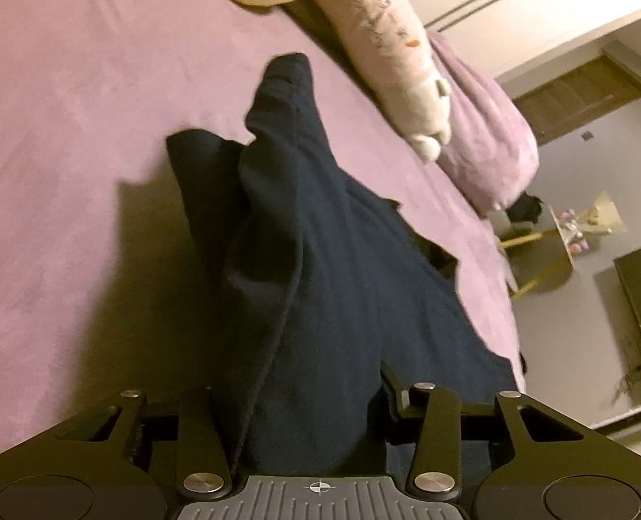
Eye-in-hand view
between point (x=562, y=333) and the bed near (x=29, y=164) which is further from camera point (x=562, y=333)
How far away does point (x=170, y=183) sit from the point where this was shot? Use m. about 0.247 meters
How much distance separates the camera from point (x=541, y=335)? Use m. about 2.027 meters
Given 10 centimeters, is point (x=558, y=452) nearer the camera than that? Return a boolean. true
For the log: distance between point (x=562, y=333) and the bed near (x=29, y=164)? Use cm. about 240.3 centimeters
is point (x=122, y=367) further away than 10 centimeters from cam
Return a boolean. true
